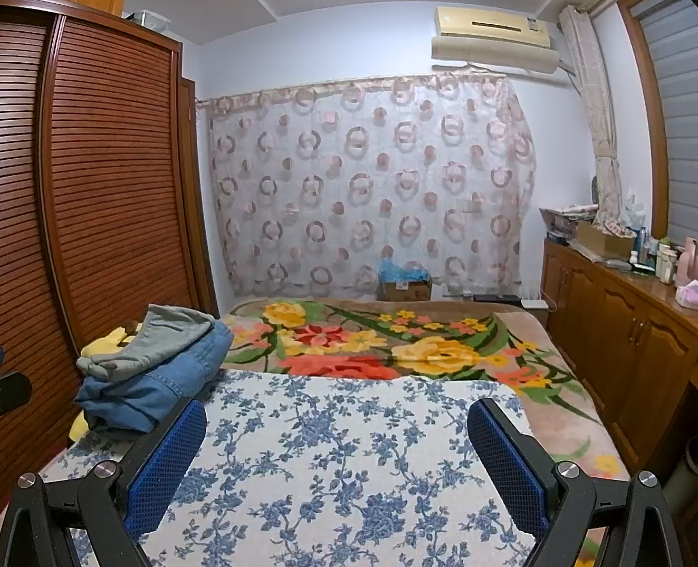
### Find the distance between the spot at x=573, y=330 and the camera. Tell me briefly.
Depth: 1.57 metres.

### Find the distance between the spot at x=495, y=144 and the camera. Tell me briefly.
Depth: 1.88 metres.

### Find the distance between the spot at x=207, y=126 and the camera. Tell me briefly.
Depth: 2.16 metres.

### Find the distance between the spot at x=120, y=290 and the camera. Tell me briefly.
Depth: 0.97 metres.

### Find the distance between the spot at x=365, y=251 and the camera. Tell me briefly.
Depth: 2.23 metres.

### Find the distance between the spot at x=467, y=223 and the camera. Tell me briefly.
Depth: 2.06 metres.

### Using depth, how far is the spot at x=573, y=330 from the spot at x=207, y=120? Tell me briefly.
It comes to 2.92 metres.

